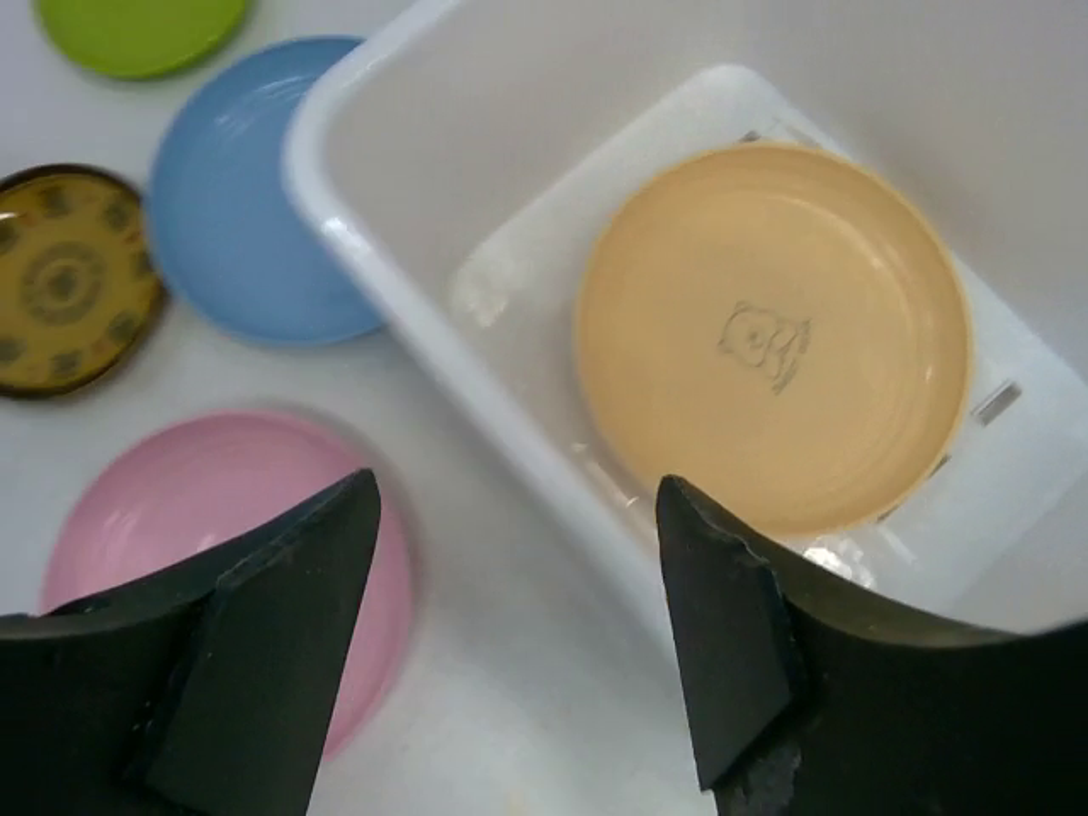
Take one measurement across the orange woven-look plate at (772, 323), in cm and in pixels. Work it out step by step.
Physical size ≈ 19.6 cm
Opposite edges: (590, 262), (963, 409)
Size in pixels = √((963 - 590)² + (409 - 262)²) = 401 px
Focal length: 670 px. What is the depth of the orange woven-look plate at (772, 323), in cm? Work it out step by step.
Distance = focal length · physical size / size in pixels = 670 · 19.6 / 401 = 32.7 cm
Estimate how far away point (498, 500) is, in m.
0.369
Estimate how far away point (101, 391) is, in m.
0.397
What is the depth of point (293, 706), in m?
0.100
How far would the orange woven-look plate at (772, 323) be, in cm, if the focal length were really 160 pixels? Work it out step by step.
Distance = focal length · physical size / size in pixels = 160 · 19.6 / 401 = 7.8 cm
